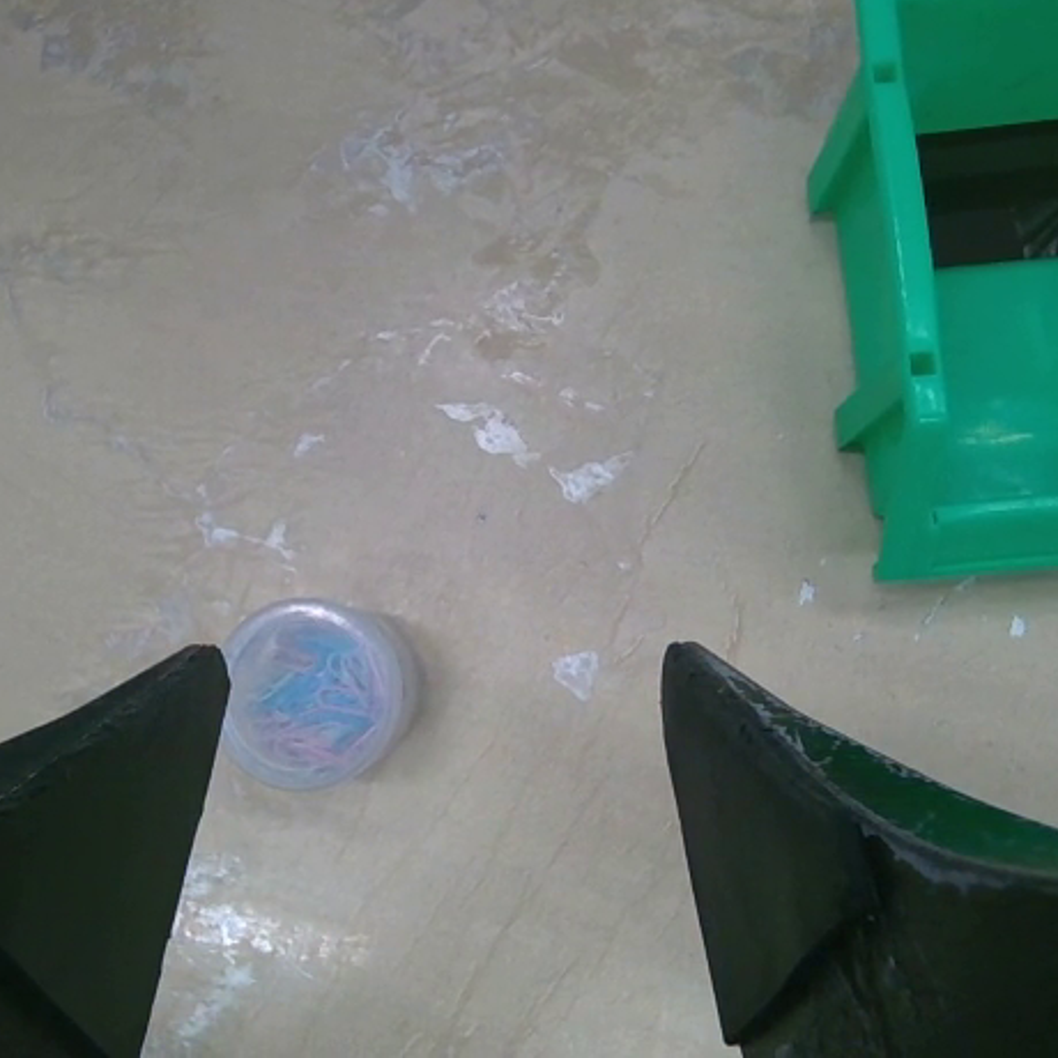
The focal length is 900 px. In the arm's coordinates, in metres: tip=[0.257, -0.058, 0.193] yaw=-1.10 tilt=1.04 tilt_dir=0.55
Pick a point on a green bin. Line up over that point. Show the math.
Green bin: pixel (1031, 394)
Spot straight below the gripper: (523, 681)
Offset right in the image ~ 0.181 m
Offset up in the image ~ 0.100 m
Image right, in the arm's axes = (cos(yaw), sin(yaw)) = (cos(-1.10), sin(-1.10)) = (0.454, -0.891)
Image up, in the arm's axes = (-sin(yaw), cos(yaw)) = (0.891, 0.454)
Move = offset right * image right + offset up * image up = 0.181 * (0.454, -0.891) + 0.100 * (0.891, 0.454) = (0.171, -0.116) m
Goal = tip + move = (0.257, -0.058) + (0.171, -0.116) = (0.428, -0.174) m
Distance to move = sqrt(0.171**2 + (-0.116)**2) = 0.207 m
Lined up already (within 0.02 m)? 0.207 >= 0.02, so no
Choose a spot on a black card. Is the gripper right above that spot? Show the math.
Black card: pixel (1010, 187)
Spot straight below the gripper: (523, 681)
Offset right in the image ~ 0.181 m
Offset up in the image ~ 0.178 m
Image right, in the arm's axes = (cos(yaw), sin(yaw)) = (cos(-1.10), sin(-1.10)) = (0.454, -0.891)
Image up, in the arm's axes = (-sin(yaw), cos(yaw)) = (0.891, 0.454)
Move = offset right * image right + offset up * image up = 0.181 * (0.454, -0.891) + 0.178 * (0.891, 0.454) = (0.241, -0.080) m
Goal = tip + move = (0.257, -0.058) + (0.241, -0.080) = (0.498, -0.138) m
Distance to move = sqrt(0.241**2 + (-0.080)**2) = 0.254 m
Lined up (within 0.02 m)? 0.254 >= 0.02, so no
